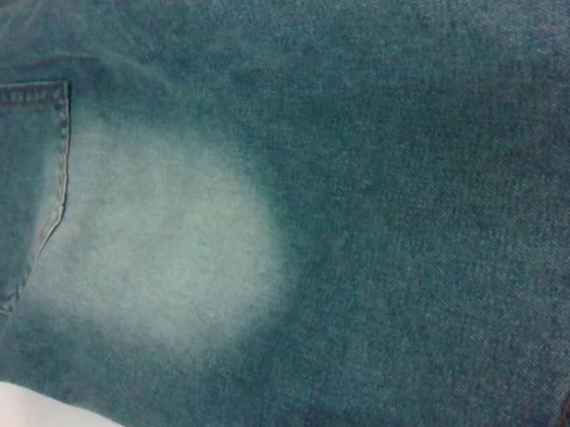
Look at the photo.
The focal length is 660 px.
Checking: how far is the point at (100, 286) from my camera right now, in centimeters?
The camera is 29 cm from the point at (100, 286).
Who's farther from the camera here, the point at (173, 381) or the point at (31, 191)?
The point at (31, 191) is further away.
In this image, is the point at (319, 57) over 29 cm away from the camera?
No
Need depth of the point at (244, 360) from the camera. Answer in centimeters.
It's roughly 24 cm from the lens.
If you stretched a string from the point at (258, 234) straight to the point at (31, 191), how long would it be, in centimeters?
14 cm
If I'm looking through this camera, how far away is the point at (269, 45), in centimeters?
About 24 cm from the camera.
